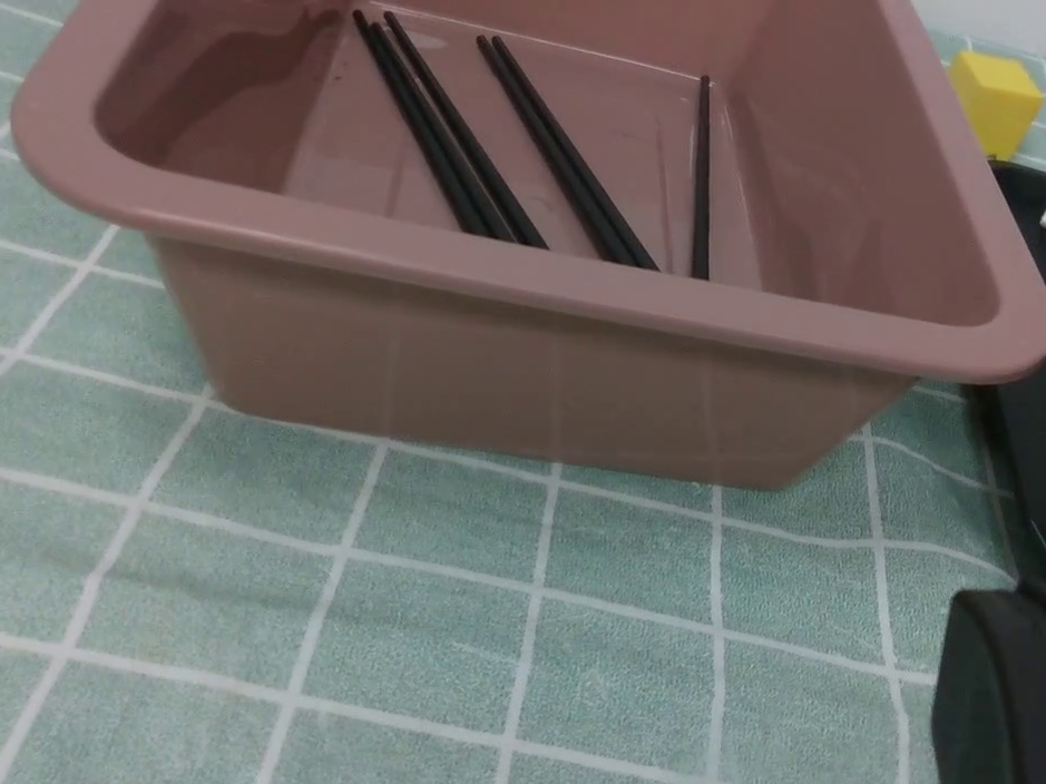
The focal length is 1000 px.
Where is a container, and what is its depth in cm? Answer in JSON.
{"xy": [574, 291], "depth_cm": 20.0}
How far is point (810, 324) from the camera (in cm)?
21.2
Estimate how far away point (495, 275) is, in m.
0.197
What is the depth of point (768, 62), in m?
0.436
